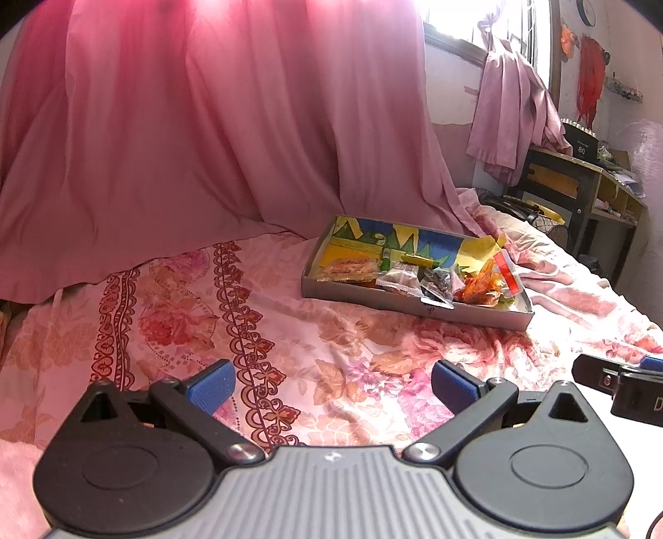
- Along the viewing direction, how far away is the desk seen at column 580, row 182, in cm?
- The distance from the camera to the desk seen at column 580, row 182 is 69.8 cm.
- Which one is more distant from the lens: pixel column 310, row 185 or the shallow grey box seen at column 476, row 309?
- Comparing pixel column 310, row 185 with the shallow grey box seen at column 476, row 309, the object at greater depth is pixel column 310, row 185.
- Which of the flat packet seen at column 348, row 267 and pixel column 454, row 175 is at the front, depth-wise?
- Checking the flat packet seen at column 348, row 267 against pixel column 454, row 175, the one with less depth is the flat packet seen at column 348, row 267.
